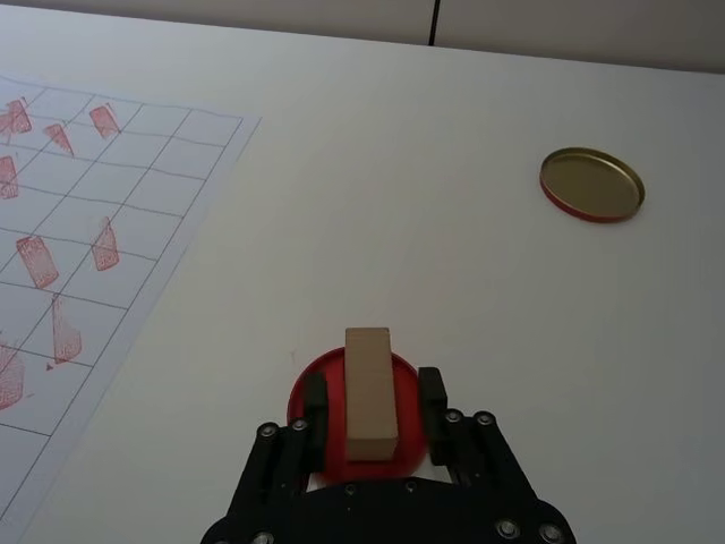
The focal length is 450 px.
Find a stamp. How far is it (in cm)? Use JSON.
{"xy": [369, 399], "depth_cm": 15.9}
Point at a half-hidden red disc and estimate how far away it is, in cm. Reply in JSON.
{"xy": [406, 379], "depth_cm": 20.7}
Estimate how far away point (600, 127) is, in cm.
32.8
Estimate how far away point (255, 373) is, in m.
0.216
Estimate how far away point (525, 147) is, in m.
0.312
